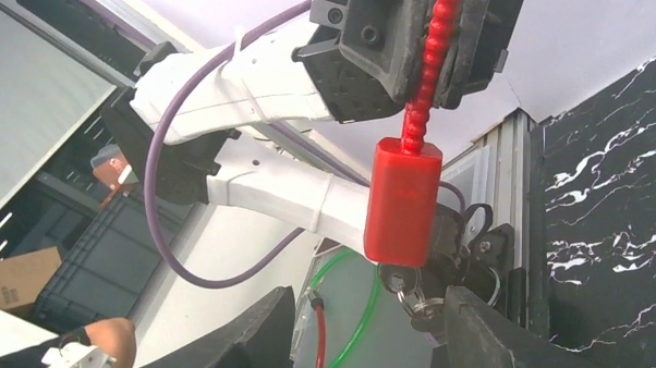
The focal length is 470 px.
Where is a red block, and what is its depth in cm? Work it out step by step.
Pixel: (404, 173)
Edge pixels: (391, 264), (409, 153)
Size in pixels = √((409 − 391)² + (264 − 153)²) = 112 px
Actual size ≈ 3.0 cm
Depth = focal length × actual size ÷ size in pixels = 470 × 3.0 ÷ 112 = 12.6 cm
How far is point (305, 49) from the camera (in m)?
0.304
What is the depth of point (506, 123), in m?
0.734
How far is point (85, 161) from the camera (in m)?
2.563
